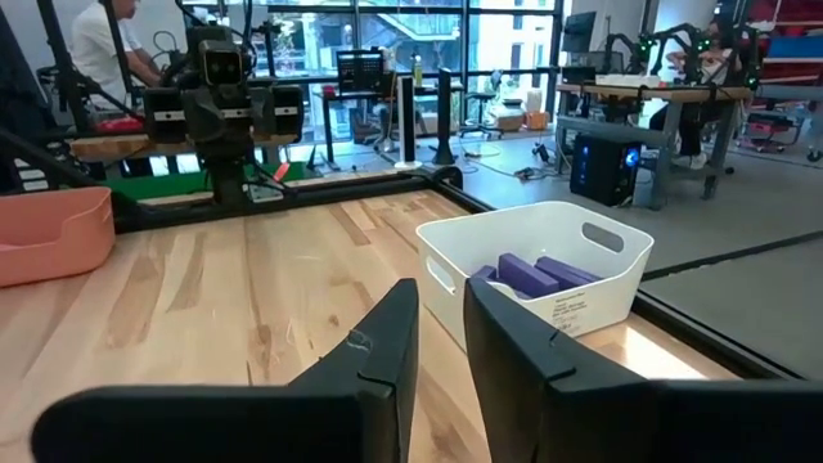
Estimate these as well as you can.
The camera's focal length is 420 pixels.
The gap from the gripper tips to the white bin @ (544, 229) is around 40.0 cm.
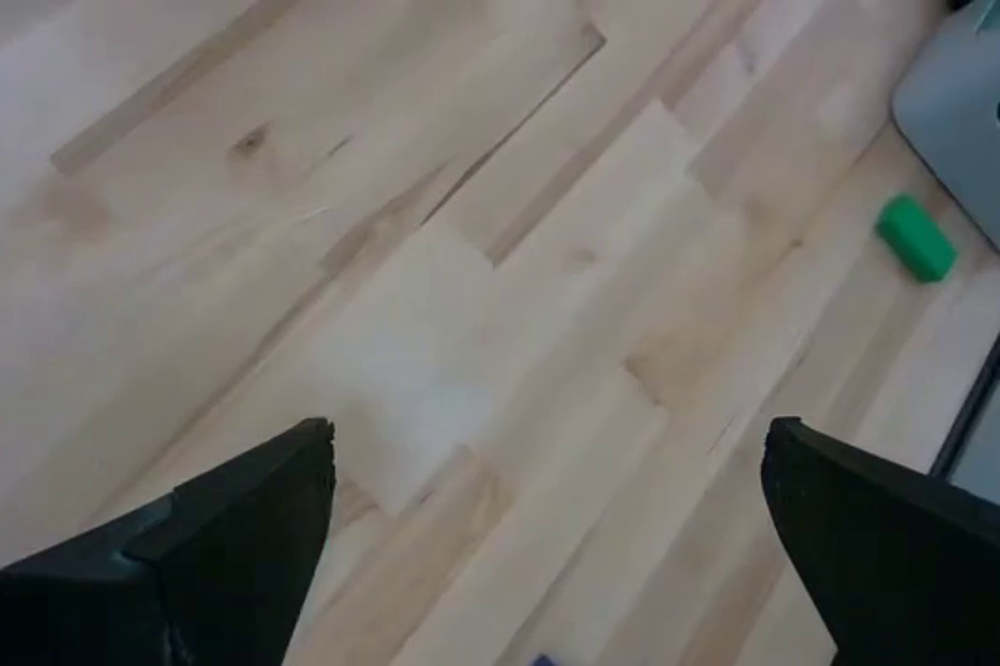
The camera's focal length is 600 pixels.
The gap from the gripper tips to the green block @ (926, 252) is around 42.9 cm.
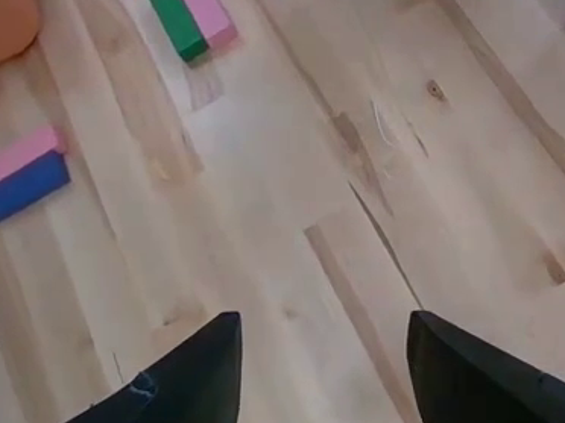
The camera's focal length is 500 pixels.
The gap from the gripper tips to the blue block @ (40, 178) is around 36.3 cm.
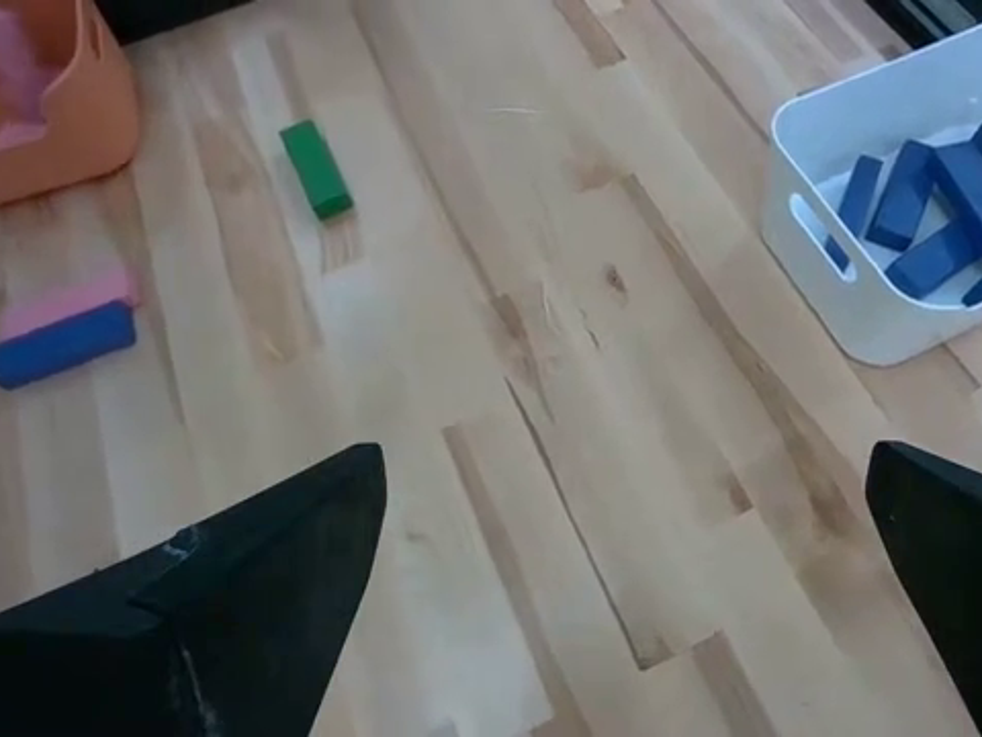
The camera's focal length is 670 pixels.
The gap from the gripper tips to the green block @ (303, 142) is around 41.8 cm.
